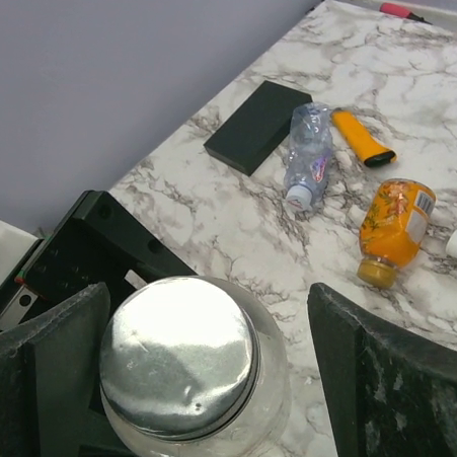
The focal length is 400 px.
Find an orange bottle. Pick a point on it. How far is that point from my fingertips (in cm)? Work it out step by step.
Where the fingertips would meet: at (206, 293), depth ≈ 14.9 cm
Orange bottle: at (393, 228), depth ≈ 42.2 cm
Forward = object depth - fingertip depth = 42.2 - 14.9 = 27.3 cm
Right of the fingertips ≈ 18.9 cm
Down from the fingertips ≈ -3.3 cm
Total distance = sqrt(forward^2 + right^2 + down^2) = sqrt(27.3^2 + 18.9^2 + (-3.3)^2) = 33.4 cm
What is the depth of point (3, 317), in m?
0.19
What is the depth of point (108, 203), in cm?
20.8
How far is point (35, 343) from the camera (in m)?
0.09
